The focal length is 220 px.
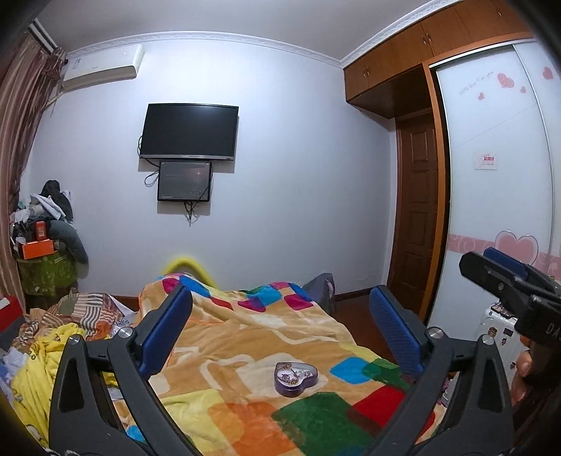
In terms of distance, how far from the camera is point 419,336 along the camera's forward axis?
0.233 ft

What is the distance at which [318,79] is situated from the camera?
1.752 metres

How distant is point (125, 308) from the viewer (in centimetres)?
80.5

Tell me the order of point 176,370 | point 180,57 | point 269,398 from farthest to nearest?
point 180,57 > point 176,370 > point 269,398

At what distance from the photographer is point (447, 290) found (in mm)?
978

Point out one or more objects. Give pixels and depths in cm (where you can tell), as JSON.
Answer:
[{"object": "purple heart-shaped tin", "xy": [295, 379], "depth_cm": 38.5}, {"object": "door", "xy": [416, 218], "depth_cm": 186.2}, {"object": "wardrobe", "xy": [498, 210]}, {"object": "TV", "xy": [189, 132], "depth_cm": 137.6}]

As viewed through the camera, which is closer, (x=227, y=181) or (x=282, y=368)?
(x=282, y=368)

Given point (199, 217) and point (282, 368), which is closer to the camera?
point (282, 368)

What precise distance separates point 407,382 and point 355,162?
6.454ft

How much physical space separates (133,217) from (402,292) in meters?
2.619

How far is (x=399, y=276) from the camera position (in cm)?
205.3

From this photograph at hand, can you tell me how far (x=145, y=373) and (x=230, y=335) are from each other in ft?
1.807

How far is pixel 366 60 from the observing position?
1.472m

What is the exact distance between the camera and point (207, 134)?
4.671 ft

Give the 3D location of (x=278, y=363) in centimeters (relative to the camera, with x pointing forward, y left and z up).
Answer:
(44.1, 0.6, -32.8)

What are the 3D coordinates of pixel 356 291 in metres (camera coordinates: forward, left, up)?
(2.186, -0.826, -0.712)

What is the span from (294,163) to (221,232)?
823 millimetres

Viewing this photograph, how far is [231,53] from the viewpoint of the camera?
4.718ft
